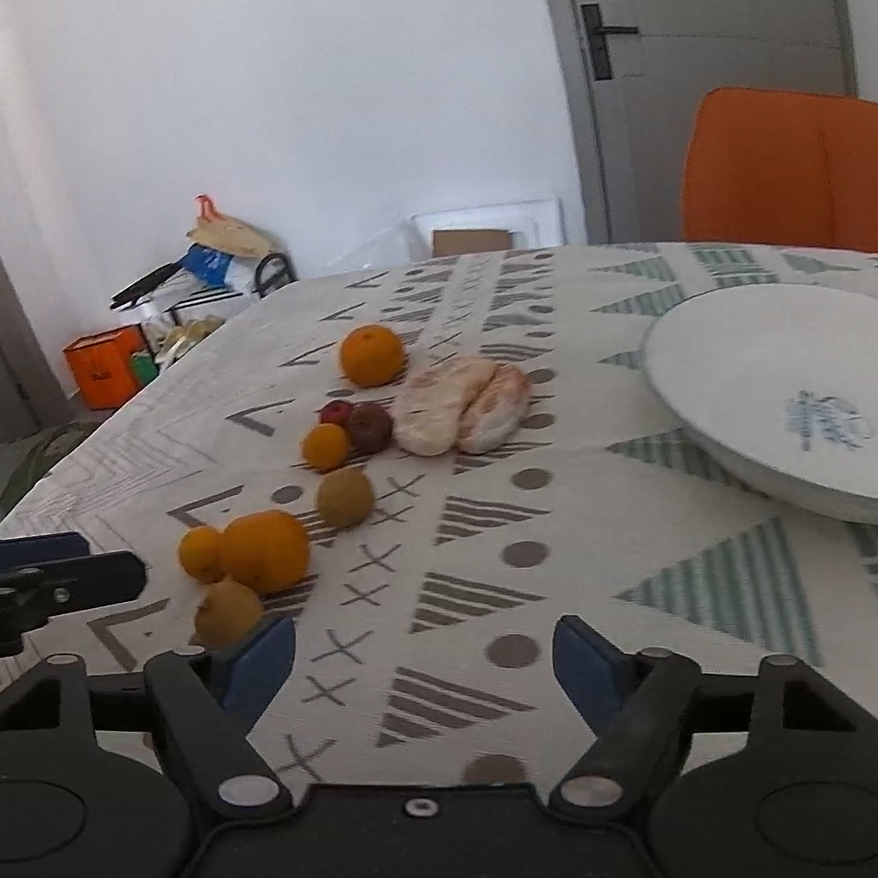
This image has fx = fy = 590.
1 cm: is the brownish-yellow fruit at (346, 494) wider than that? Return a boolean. true
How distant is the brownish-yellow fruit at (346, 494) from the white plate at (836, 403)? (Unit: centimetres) 25.5 cm
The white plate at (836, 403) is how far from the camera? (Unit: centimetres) 24.8 cm
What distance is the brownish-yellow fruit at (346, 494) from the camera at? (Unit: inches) 10.1 in
